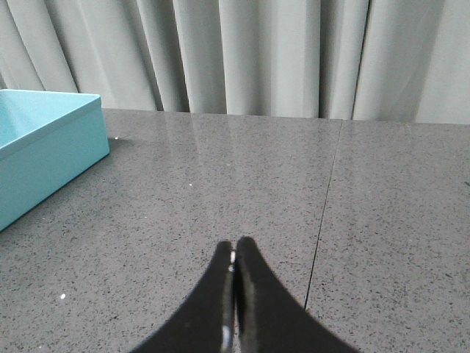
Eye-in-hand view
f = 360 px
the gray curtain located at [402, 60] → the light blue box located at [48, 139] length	0.564 metres
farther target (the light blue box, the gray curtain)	the gray curtain
